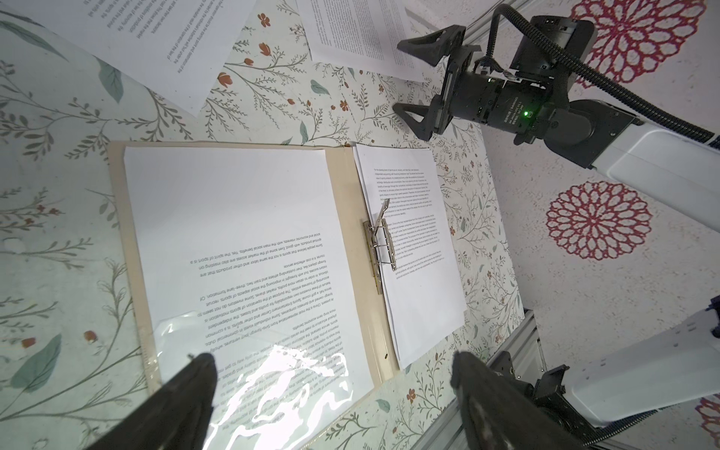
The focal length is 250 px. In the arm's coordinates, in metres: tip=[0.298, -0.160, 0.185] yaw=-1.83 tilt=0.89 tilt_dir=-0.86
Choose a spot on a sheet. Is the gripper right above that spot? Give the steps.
Sheet: pixel (243, 258)
Where the gripper would land: (226, 320)
Error right in the image ≈ 0.012 m
Error up in the image ≈ 0.055 m
Image right, in the arm's axes = (cos(yaw), sin(yaw)) = (cos(-1.83), sin(-1.83)) = (-0.256, -0.967)
Image up, in the arm's axes = (-sin(yaw), cos(yaw)) = (0.967, -0.256)
Move = error right · image right + error up · image up = 0.012 · (-0.256, -0.967) + 0.055 · (0.967, -0.256) = (0.050, -0.026) m
Target = tip + move = (0.298, -0.160) + (0.050, -0.026) = (0.348, -0.186) m
Distance to move = √(0.050² + (-0.026)²) = 0.056 m
Lined up (within 0.02 m)? 0.056 ≥ 0.02, so no
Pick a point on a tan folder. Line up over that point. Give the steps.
Tan folder: pixel (338, 155)
Where the gripper would land: (226, 320)
Error right in the image ≈ 0.131 m
Error up in the image ≈ 0.197 m
Image right, in the arm's axes = (cos(yaw), sin(yaw)) = (cos(-1.83), sin(-1.83)) = (-0.256, -0.967)
Image up, in the arm's axes = (-sin(yaw), cos(yaw)) = (0.967, -0.256)
Move = error right · image right + error up · image up = 0.131 · (-0.256, -0.967) + 0.197 · (0.967, -0.256) = (0.157, -0.177) m
Target = tip + move = (0.298, -0.160) + (0.157, -0.177) = (0.455, -0.337) m
Distance to move = √(0.157² + (-0.177)²) = 0.237 m
Lined up already (within 0.02 m)? 0.237 ≥ 0.02, so no
